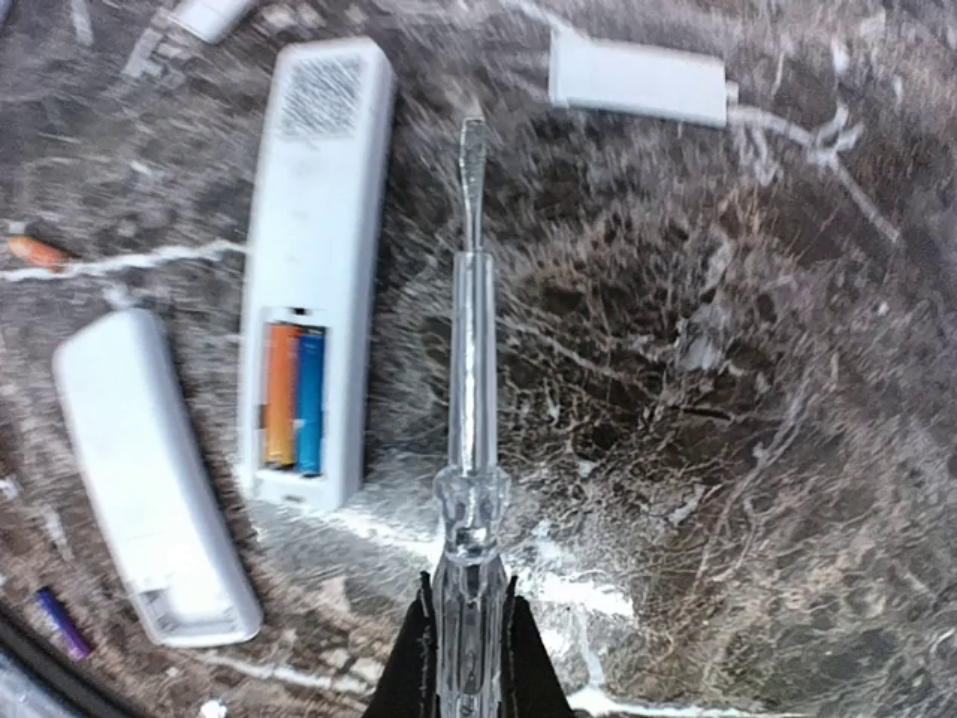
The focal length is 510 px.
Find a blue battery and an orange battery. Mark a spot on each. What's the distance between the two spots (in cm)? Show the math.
Blue battery: pixel (310, 373), depth ≈ 14.6 cm
Orange battery: pixel (284, 335), depth ≈ 14.7 cm
Gap in the image plane ≈ 1.4 cm
Depth gap = 14.7 − 14.6 = 0.1 cm
Distance = √(gap in the image plane² + depth gap²) = √(1.4² + 0.1²) = 1.4 cm
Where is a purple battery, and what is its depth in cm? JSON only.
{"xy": [48, 602], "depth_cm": 18.4}
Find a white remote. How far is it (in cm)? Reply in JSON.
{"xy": [160, 522], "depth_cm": 15.8}
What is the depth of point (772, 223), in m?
0.15
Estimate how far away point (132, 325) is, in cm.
15.8
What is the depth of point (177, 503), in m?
0.16
